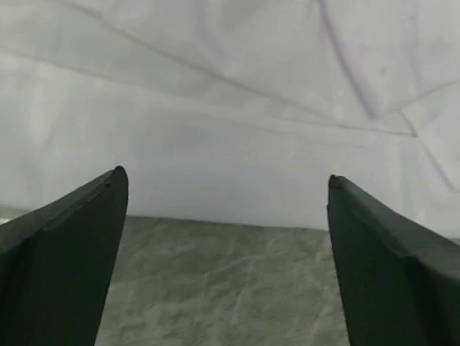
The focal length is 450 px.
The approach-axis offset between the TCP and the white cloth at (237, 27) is 0.161 m.
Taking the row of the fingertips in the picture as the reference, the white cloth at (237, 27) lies above it.
